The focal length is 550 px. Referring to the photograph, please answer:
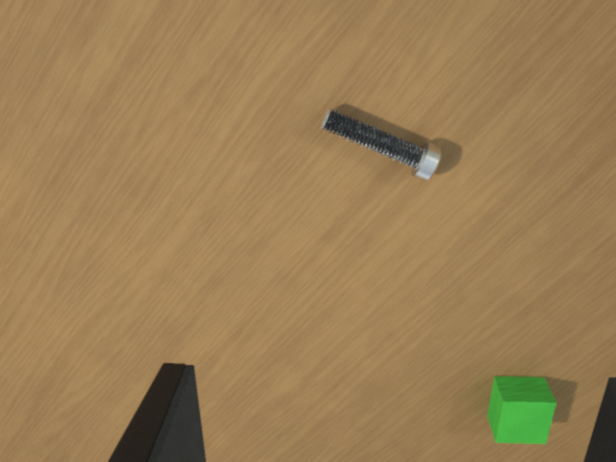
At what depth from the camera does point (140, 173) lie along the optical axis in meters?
0.300

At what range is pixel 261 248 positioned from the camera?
12.44 inches

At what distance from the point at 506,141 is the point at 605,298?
118mm

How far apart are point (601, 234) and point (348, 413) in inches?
7.57

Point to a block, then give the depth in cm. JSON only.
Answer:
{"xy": [521, 409], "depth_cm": 32.6}

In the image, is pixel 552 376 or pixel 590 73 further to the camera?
pixel 552 376

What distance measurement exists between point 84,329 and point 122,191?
0.101 metres

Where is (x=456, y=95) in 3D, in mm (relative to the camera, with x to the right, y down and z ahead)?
(74, -67, 271)

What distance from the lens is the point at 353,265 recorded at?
1.041ft

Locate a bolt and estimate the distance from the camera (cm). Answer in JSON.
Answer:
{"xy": [385, 143], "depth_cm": 27.1}

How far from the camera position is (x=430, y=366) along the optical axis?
0.346 m

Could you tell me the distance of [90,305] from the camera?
0.340m

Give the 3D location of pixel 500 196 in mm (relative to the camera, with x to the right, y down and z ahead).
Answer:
(104, -18, 293)

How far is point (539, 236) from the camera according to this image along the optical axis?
0.302 meters

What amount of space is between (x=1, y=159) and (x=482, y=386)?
31.2 cm

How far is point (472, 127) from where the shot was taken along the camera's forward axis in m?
0.278

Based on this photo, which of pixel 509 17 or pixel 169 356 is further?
pixel 169 356

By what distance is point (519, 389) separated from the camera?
1.098 feet
